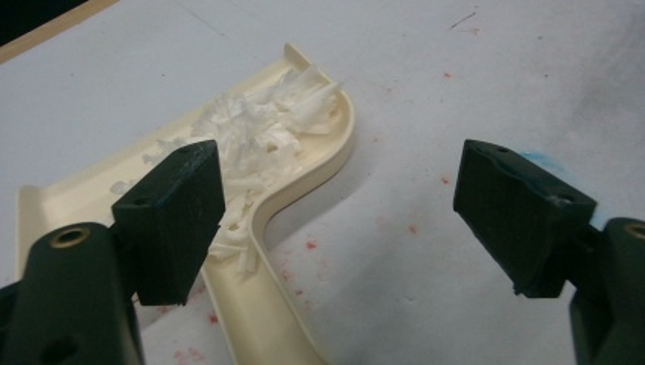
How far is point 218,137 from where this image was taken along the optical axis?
15.8 centimetres

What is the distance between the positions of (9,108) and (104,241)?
0.927ft

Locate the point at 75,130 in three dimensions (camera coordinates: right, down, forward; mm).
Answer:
(-171, -37, 227)

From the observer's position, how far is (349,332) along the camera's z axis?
12.7 centimetres

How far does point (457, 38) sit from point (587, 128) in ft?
0.300

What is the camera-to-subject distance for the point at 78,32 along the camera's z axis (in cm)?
30.3

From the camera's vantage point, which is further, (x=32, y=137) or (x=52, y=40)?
(x=52, y=40)

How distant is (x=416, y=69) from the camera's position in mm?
197

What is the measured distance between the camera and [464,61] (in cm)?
19.3

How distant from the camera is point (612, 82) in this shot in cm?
16.6

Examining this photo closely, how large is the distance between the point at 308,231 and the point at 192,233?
0.245 ft

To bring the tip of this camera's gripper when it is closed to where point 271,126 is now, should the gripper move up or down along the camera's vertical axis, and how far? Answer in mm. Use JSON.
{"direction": "up", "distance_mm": 24}

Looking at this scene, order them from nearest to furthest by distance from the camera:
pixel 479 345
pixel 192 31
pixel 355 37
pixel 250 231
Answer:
pixel 479 345 < pixel 250 231 < pixel 355 37 < pixel 192 31

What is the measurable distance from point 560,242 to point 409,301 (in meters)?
0.071

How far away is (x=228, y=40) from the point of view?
251 millimetres

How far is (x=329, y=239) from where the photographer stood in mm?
150

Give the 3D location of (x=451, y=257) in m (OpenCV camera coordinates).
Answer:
(0.053, 0.031, 0.135)

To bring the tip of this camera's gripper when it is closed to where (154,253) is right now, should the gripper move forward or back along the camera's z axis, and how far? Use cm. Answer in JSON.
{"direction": "back", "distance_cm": 3.6}

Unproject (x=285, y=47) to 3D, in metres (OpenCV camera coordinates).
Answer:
(-0.024, -0.088, 0.215)

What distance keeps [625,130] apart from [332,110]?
0.452ft

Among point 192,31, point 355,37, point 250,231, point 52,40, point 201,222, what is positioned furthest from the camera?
point 52,40

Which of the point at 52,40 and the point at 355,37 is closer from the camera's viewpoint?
the point at 355,37

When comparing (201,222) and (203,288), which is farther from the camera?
(203,288)

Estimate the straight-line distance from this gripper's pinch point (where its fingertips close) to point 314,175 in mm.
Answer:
49

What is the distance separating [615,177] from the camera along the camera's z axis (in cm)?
14.0

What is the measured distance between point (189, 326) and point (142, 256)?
0.083 meters

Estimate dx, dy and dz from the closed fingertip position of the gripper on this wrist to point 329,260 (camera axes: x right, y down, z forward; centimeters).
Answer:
(-0.2, 3.9, 3.6)
